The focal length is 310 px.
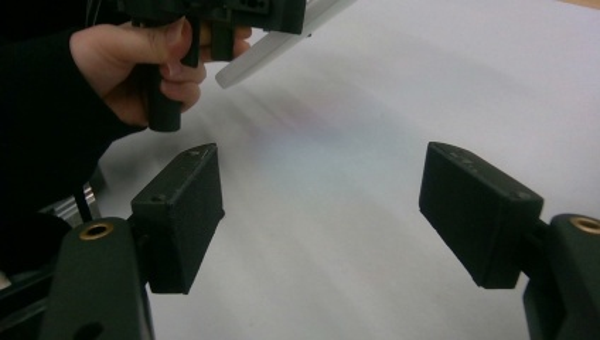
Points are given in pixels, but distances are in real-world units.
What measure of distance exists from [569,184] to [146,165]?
34.4 centimetres

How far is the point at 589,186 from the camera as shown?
0.201 meters

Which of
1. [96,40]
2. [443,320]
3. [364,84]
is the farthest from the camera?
[364,84]

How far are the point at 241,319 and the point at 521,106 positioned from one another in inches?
10.68

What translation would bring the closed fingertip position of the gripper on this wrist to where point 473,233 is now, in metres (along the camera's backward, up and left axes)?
(0.031, -0.010, -0.037)

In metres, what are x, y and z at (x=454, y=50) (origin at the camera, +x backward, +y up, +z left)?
(-0.315, 0.123, -0.160)

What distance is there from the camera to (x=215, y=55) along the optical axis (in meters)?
0.247

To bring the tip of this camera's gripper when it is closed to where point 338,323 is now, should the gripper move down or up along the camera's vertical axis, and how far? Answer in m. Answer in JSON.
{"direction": "down", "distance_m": 0.084}

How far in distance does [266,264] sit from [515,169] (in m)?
0.190

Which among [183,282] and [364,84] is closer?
[183,282]

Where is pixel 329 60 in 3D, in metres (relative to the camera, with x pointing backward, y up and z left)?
(-0.347, 0.123, -0.033)

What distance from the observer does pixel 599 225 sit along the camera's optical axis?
0.066 meters

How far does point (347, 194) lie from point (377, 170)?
32mm

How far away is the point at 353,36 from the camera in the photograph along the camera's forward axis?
0.368 metres

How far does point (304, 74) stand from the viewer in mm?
339

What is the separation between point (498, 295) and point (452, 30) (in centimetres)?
28.4

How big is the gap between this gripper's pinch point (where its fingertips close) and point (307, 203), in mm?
125

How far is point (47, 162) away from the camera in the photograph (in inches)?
9.00

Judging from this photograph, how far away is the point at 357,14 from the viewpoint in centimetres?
39.7

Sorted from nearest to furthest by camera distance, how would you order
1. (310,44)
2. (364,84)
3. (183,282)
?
(183,282) → (364,84) → (310,44)

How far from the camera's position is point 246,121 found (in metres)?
0.310

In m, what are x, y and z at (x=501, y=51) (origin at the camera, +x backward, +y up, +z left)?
(-0.300, 0.116, -0.199)

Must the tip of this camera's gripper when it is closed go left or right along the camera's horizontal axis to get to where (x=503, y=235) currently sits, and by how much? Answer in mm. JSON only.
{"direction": "right", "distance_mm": 40}

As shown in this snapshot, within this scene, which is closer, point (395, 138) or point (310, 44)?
point (395, 138)

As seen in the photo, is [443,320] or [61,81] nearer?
[443,320]

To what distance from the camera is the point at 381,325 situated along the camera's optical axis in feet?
0.577

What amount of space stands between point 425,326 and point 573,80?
24.7 cm
